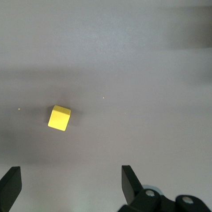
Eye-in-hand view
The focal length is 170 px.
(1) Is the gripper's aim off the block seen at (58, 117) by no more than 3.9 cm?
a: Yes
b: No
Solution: b
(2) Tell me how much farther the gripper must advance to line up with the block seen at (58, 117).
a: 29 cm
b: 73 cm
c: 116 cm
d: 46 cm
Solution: a
